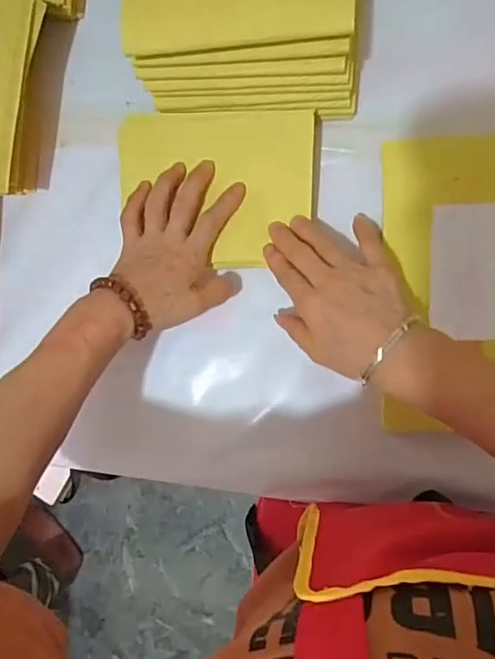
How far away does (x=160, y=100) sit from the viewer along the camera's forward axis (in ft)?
1.358

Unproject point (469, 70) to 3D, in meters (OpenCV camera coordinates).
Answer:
(0.197, -0.229, 0.444)

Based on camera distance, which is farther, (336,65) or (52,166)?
(52,166)

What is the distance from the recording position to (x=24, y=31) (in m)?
0.411

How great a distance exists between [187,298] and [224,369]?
0.340 ft

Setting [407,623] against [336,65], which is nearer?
[407,623]

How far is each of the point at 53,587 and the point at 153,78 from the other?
4.214 ft

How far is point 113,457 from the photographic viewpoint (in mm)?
451

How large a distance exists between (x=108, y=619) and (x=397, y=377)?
1.437 metres

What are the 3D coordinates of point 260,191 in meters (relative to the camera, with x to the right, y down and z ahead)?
(0.011, -0.116, 0.419)

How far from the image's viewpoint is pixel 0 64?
1.327 ft

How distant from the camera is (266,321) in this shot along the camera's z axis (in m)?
0.455

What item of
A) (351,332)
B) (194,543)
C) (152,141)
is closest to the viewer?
(351,332)

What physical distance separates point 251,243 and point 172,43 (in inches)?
8.80

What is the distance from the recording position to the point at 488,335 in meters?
0.390

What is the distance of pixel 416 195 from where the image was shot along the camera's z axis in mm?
399

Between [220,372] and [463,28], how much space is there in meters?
0.372

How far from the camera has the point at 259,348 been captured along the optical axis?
45.8 centimetres

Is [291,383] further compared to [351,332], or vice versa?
[291,383]

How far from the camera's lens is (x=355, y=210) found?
505 millimetres

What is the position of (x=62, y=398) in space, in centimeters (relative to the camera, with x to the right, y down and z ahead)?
(-12.2, 4.6, 33.0)

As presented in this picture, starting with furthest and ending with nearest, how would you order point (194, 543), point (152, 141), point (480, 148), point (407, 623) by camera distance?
1. point (194, 543)
2. point (152, 141)
3. point (480, 148)
4. point (407, 623)

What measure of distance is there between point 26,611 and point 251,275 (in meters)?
0.300
